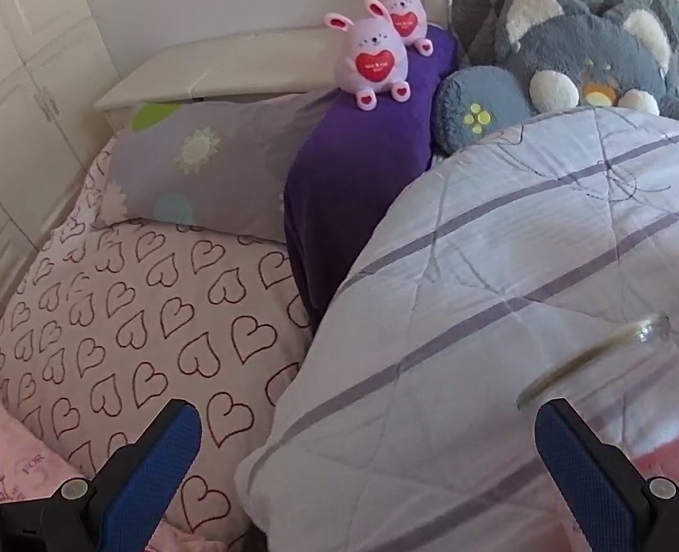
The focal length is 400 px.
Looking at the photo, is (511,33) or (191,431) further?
(511,33)

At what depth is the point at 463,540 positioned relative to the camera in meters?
0.122

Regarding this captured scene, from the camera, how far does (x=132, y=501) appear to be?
0.227 feet

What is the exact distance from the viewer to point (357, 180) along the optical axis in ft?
1.660

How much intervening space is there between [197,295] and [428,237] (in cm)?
64.7

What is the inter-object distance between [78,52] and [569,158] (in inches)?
71.30

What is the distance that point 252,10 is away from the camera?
110.4cm

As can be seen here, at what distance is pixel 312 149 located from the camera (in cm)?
52.2

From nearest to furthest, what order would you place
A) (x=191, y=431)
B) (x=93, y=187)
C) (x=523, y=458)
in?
(x=191, y=431) → (x=523, y=458) → (x=93, y=187)

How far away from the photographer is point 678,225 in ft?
0.627

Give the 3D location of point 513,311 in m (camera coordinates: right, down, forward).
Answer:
(0.082, 0.017, 0.178)

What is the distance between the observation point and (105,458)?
59.4cm

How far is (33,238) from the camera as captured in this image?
4.219 ft

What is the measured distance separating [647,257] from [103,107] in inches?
57.81

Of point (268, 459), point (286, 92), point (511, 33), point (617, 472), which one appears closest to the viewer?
point (617, 472)

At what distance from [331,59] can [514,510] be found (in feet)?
3.388

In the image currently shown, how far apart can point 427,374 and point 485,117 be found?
0.605 metres

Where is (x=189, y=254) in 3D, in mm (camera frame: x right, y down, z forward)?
(-326, -47, 837)

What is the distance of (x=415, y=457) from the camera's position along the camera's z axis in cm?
14.6

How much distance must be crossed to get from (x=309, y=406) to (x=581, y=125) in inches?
11.06

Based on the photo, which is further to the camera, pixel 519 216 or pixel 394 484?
pixel 519 216

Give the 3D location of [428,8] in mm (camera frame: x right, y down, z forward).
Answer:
(188, -602, 747)

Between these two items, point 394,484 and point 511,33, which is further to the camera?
point 511,33
